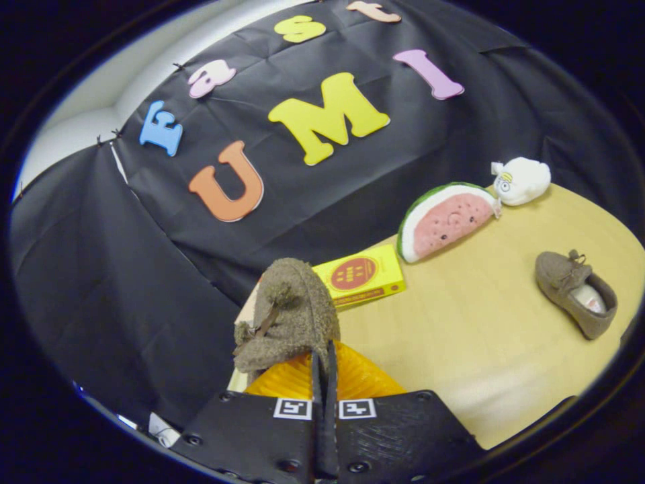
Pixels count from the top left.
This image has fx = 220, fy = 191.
Q: Need depth of the surface at <231, 110> from the camera.
A: 64.6 centimetres
Q: How much distance separates the camera from the pale wooden table at pixel <488, 336>?
A: 25.1 centimetres
Q: For the log: distance between the pale wooden table at pixel <488, 336> and the surface at <390, 310>?
A: 24.7 centimetres
Q: Camera-to-surface at <222, 302> range?
A: 99.1 centimetres
Q: Where along the depth axis is the surface at <216, 214>, counting from the camera?
A: 86.2 centimetres
Q: What's the distance from my viewpoint to the surface at <469, 308>?
A: 33.0 centimetres
